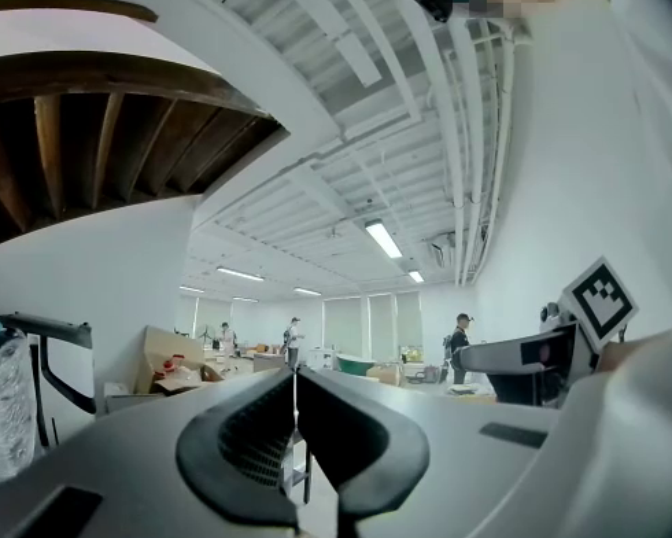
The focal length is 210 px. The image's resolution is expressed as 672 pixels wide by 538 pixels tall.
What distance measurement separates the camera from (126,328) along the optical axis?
104.6cm

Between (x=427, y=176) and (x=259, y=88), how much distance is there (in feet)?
5.652

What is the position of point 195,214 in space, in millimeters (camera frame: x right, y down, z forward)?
(-1485, -600, 1857)

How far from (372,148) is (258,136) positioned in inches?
35.97

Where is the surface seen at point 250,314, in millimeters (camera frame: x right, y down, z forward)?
(-2472, 1367, 5613)

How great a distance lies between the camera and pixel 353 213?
243.2cm

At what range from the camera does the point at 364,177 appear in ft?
6.476

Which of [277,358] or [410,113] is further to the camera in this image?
[277,358]

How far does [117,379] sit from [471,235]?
12.583 ft

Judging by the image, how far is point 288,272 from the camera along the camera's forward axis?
15.242ft

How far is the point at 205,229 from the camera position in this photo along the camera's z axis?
235.2cm

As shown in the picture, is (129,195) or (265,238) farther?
(265,238)

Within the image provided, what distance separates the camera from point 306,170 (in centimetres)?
168.7

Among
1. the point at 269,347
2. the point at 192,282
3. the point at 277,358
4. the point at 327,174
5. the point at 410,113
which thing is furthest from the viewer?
the point at 269,347

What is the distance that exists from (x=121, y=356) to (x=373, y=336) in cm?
554.6

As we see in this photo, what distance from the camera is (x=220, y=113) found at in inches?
31.16

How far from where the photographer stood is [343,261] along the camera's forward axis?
168.18 inches

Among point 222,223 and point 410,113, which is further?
point 222,223

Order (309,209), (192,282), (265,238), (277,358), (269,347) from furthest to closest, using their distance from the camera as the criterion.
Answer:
(269,347) > (277,358) > (192,282) > (265,238) > (309,209)

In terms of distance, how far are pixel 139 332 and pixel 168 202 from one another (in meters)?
1.188

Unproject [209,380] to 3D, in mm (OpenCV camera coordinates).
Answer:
(-932, 872, 1269)

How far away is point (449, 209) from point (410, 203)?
57.8 centimetres

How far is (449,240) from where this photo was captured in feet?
10.313
